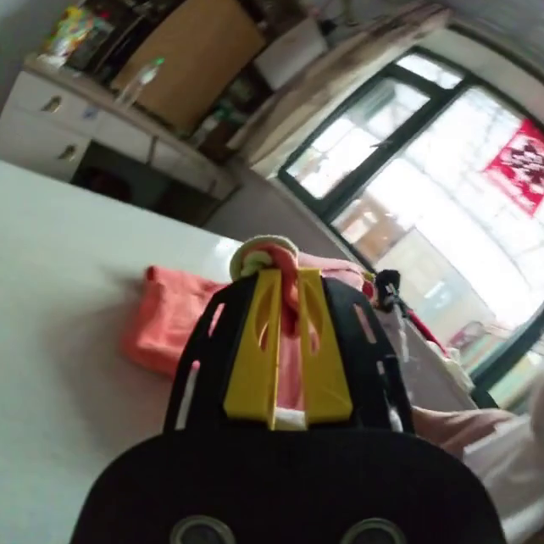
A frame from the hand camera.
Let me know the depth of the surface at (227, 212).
approximately 150.4 centimeters
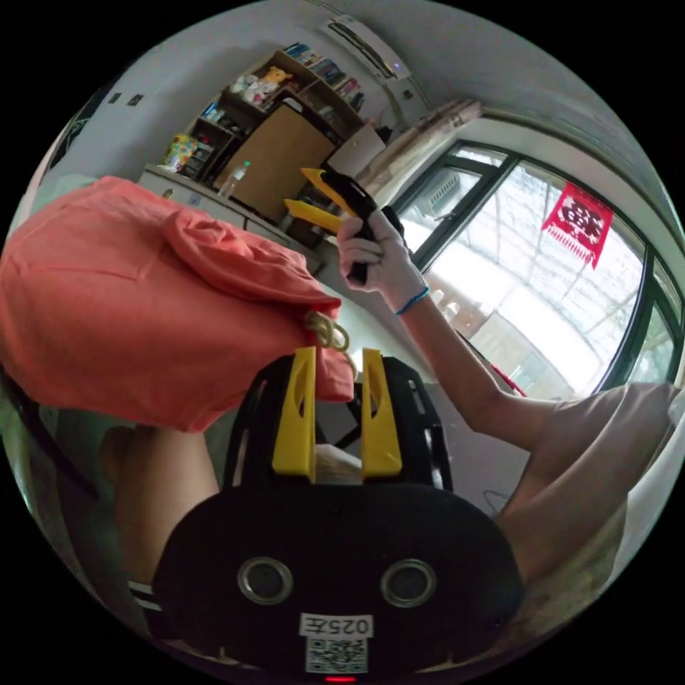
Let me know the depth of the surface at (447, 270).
approximately 120.7 centimeters
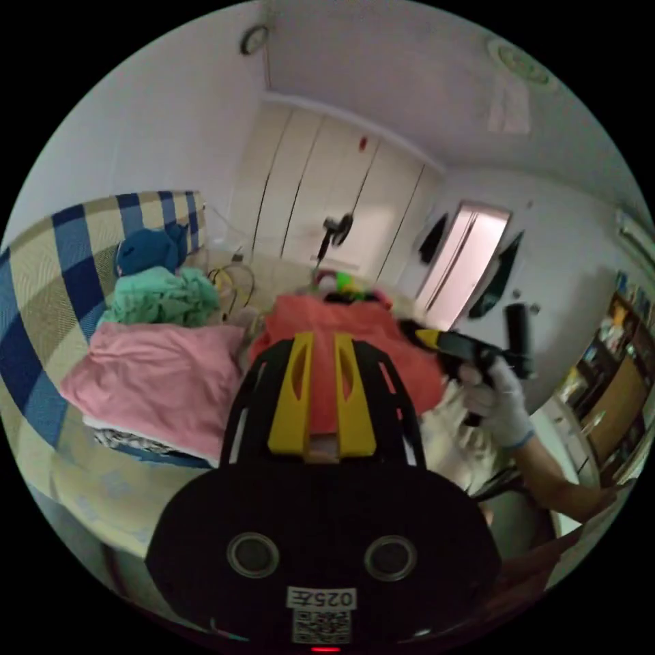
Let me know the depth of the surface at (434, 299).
approximately 267.2 centimeters
